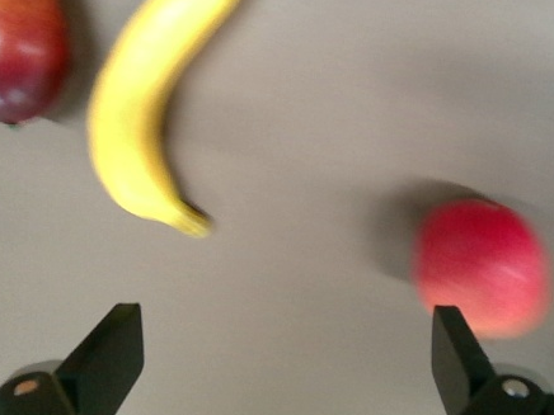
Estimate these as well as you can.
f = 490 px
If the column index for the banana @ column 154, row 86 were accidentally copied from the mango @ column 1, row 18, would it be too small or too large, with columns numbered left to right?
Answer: too small
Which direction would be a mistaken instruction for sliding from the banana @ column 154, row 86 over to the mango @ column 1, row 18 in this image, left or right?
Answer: right
